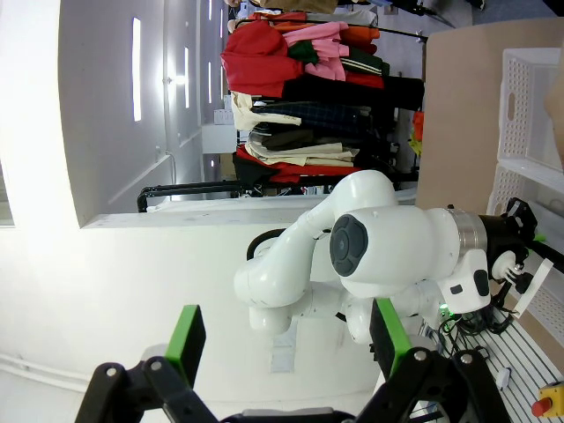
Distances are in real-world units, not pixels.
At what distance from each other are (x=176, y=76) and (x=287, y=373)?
394.8 cm

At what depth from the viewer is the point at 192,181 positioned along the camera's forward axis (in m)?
5.003

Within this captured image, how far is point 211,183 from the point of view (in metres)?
2.093

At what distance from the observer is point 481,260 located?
1.050ft

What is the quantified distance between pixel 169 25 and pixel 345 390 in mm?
4623

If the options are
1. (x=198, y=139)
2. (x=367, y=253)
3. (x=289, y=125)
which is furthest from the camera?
(x=198, y=139)

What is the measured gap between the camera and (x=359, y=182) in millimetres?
441

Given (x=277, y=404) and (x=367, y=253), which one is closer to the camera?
(x=367, y=253)

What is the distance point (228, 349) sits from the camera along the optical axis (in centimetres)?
216.7

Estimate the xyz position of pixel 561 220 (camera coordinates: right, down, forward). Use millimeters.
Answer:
(466, 5, 394)

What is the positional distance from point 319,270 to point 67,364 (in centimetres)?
236.3

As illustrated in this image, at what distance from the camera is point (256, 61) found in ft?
5.174

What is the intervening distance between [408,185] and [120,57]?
2690 mm

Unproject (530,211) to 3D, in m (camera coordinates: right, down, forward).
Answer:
(0.353, -0.009, 0.364)

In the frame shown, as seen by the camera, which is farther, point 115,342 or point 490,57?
point 115,342

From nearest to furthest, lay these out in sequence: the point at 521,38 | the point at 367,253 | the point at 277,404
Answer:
the point at 367,253
the point at 521,38
the point at 277,404

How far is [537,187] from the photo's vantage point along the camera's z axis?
1.512ft

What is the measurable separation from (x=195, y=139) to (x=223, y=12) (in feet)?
11.242

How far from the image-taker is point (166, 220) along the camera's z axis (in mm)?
1932

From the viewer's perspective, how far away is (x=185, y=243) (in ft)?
6.134

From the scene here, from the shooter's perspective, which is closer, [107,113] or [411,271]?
[411,271]

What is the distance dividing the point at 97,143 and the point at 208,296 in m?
1.381

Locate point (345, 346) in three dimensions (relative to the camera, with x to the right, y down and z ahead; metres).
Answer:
(0.451, 0.962, 2.231)
